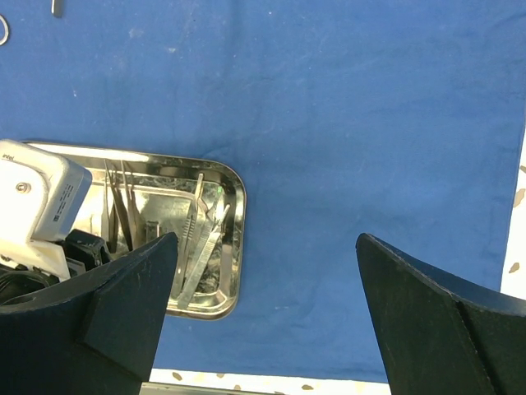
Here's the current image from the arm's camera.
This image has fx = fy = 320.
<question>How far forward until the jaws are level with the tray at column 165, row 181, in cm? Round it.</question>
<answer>The tray at column 165, row 181 is 13 cm ahead.</answer>
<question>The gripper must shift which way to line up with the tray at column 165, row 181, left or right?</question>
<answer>left</answer>
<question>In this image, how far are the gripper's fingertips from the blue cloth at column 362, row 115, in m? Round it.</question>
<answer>Estimated at 0.18 m.</answer>
